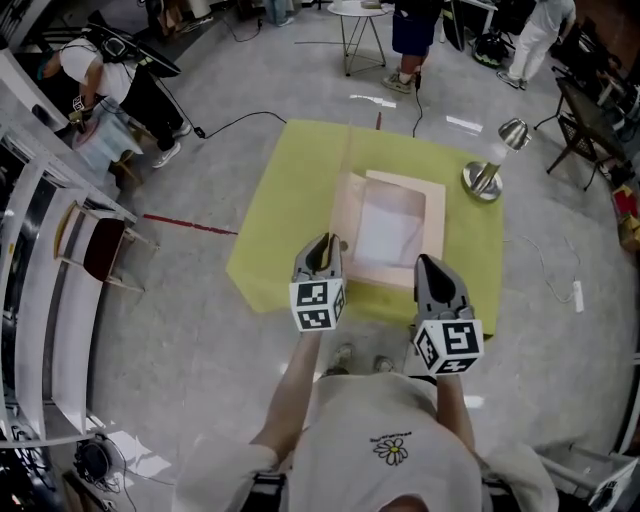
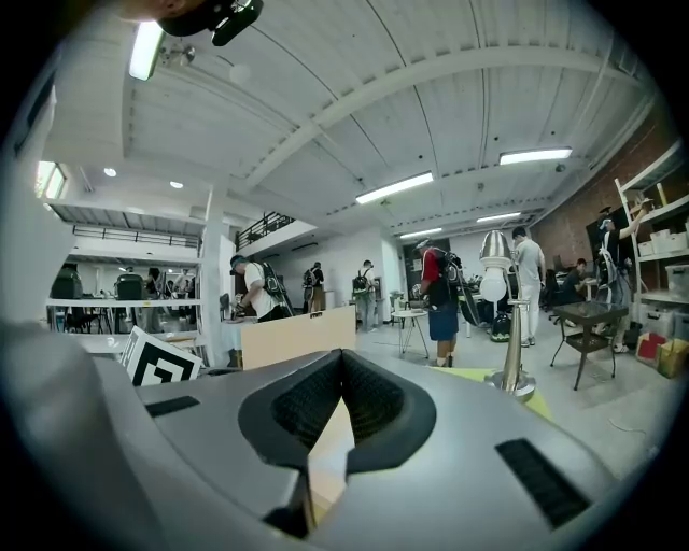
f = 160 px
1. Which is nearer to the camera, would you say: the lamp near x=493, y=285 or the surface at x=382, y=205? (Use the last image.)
the lamp near x=493, y=285
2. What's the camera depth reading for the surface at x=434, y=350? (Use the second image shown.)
about 2.14 metres
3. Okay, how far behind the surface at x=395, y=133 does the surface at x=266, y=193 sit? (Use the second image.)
about 1.00 metres
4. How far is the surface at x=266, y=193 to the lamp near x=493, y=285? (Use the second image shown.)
about 3.21 metres
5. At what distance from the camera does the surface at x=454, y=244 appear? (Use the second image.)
about 4.36 metres
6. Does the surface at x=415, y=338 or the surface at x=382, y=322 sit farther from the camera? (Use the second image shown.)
the surface at x=382, y=322
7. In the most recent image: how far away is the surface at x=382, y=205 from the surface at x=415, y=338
about 2.48 metres
